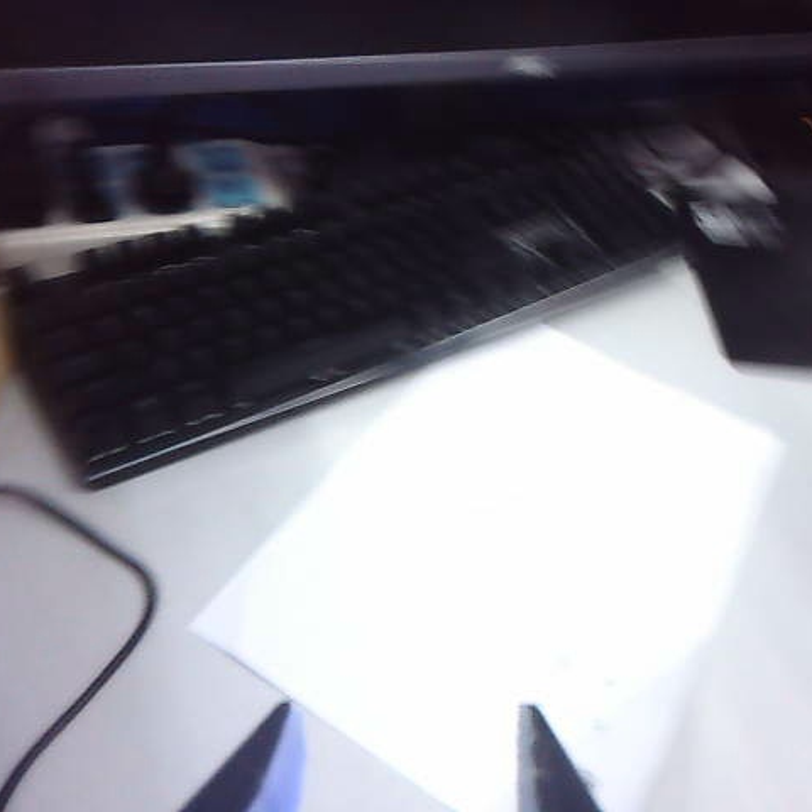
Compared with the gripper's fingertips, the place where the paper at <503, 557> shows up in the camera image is higher.
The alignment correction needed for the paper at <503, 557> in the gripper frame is 17 mm right and 182 mm down.
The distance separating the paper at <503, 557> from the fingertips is 307 mm.
